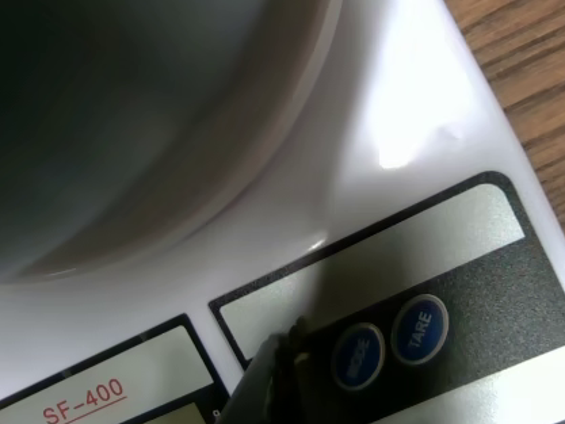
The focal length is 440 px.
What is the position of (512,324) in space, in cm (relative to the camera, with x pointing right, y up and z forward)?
(4.7, -2.3, 8.8)

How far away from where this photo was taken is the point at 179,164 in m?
0.102

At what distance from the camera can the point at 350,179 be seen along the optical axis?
3.63 inches

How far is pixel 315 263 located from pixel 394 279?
17mm

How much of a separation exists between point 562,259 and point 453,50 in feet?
0.155

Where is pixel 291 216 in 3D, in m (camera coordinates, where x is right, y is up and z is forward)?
(0.002, -0.001, 0.095)

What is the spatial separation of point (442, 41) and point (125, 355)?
98 millimetres

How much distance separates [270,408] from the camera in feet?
0.223

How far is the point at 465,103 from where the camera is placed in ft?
0.286

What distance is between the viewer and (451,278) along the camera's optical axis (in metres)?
0.089

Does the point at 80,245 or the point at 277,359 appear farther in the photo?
the point at 80,245

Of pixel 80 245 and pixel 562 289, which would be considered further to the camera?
pixel 80 245

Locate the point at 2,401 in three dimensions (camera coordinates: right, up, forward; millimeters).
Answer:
(-69, -47, 110)

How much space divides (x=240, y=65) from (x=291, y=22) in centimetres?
1.5

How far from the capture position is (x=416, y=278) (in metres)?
0.091

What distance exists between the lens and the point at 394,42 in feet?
0.295

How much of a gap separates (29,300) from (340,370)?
0.249 feet

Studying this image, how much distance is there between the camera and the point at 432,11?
89 mm

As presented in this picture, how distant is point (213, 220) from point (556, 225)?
2.80 inches

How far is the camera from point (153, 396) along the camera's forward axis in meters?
0.103
